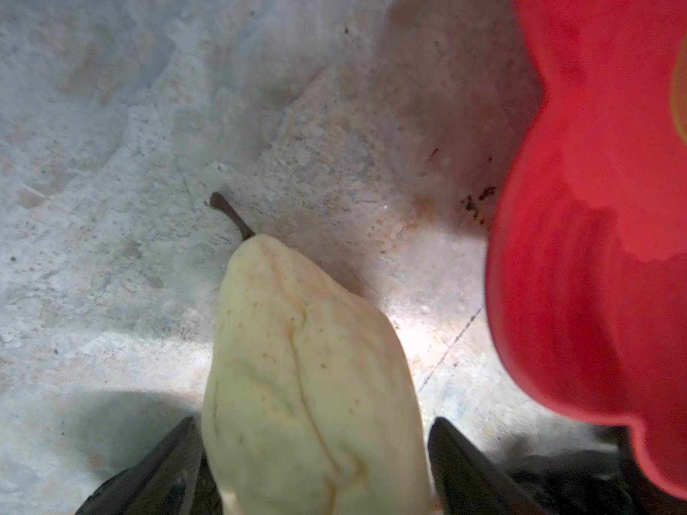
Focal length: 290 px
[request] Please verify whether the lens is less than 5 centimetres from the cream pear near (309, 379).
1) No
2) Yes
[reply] 1)
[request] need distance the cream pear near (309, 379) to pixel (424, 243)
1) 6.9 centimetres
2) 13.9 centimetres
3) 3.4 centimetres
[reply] 1)
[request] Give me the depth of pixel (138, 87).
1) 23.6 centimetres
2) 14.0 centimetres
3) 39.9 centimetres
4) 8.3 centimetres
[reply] 4)
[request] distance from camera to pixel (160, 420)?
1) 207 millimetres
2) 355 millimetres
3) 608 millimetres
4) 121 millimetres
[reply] 4)
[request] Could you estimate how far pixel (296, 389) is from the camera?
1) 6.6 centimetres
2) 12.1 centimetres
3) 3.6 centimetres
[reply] 1)
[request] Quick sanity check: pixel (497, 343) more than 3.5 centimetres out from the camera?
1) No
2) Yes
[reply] 2)
